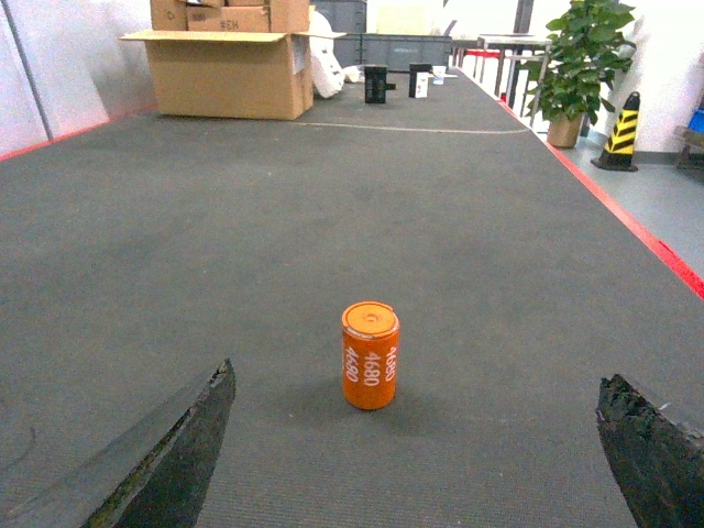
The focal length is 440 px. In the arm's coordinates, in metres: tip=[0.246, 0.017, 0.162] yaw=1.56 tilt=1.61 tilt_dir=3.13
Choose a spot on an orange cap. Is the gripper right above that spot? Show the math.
Orange cap: pixel (370, 355)
Going straight down, the gripper lands: below the picture
Gap right in the picture ≈ -0.005 m
Gap up in the picture ≈ 0.189 m
Picture right, in the arm's axes = (cos(yaw), sin(yaw)) = (cos(1.56), sin(1.56)) = (0.011, 1.000)
Picture up, in the arm's axes = (-sin(yaw), cos(yaw)) = (-1.000, 0.011)
Move = gap right × picture right + gap up × picture up = -0.005 × (0.011, 1.000) + 0.189 × (-1.000, 0.011) = (-0.189, -0.003) m
Goal = tip + move = (0.246, 0.017) + (-0.189, -0.003) = (0.057, 0.014) m
Length of the move = √((-0.189)² + (-0.003)²) = 0.189 m
Lined up (within 0.02 m)? 0.189 ≥ 0.02, so no
